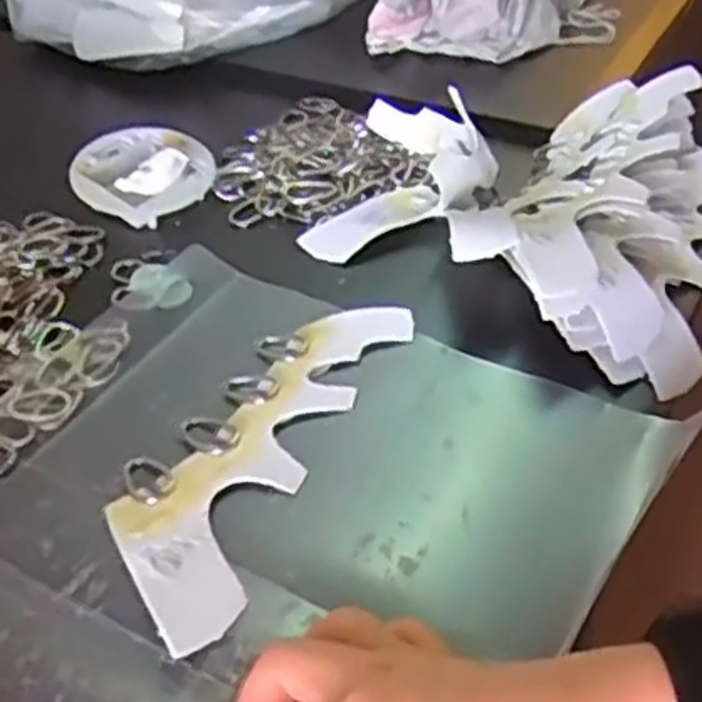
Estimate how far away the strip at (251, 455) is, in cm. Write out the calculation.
Edge pixels: (395, 306), (175, 659)
Physical size: about 19.8 cm
Size in pixels = sqrt((395 - 175)^2 + (659 - 306)^2) = 416 px
Focal length: about 970 px
Distance from the camera = focal length * physical size / size in pixels = 970 * 19.8 / 416 = 46.2 cm
